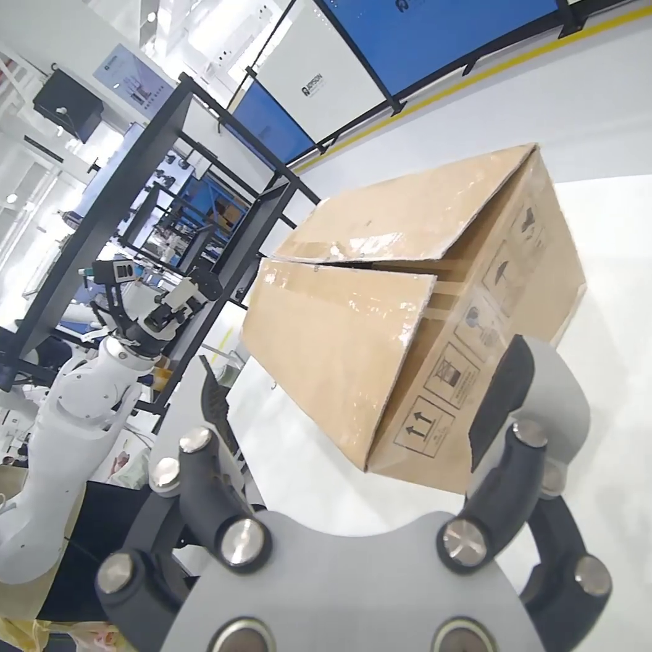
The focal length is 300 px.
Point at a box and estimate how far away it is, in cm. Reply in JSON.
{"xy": [386, 311], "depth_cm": 19.3}
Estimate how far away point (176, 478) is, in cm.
7.4
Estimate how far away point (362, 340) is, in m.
0.203
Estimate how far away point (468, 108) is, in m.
1.850
